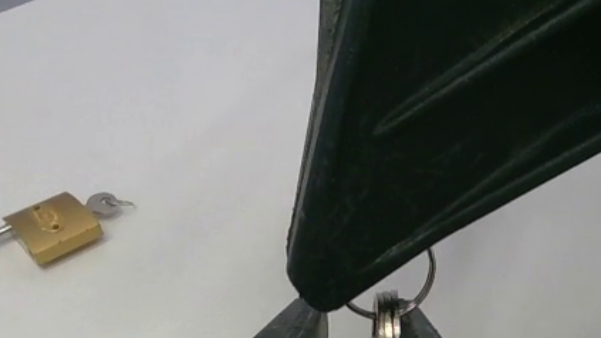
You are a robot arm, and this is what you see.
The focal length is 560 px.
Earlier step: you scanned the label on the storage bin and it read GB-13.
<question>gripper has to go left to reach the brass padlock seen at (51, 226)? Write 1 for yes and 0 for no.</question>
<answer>1</answer>
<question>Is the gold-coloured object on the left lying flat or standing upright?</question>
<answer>Lying flat</answer>
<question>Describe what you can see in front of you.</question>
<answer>A brass padlock with a key at its end lies on a plain, pale surface at the left. A large dark gripper finger fills much of the upper right. Below its tip, a thin metal ring and some shiny metal pieces are partly visible.</answer>
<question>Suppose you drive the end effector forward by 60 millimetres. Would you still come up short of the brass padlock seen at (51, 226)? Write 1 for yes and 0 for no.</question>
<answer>1</answer>
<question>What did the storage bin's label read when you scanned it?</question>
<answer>The storage bin's label read GB-13.</answer>
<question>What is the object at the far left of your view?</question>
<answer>It is a padlock with a key at one end.</answer>
